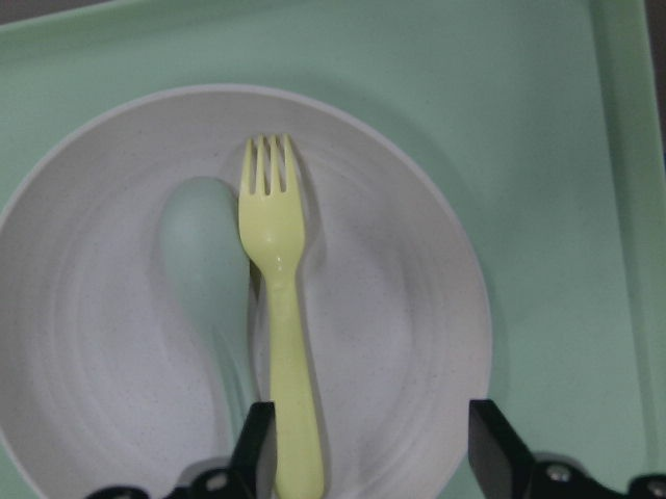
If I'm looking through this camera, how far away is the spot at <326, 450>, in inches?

About 8.5 in

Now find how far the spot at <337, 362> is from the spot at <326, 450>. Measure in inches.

About 1.6 in

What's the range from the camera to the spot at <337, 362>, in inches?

About 8.3 in

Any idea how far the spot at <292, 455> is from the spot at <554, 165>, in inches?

About 6.5 in

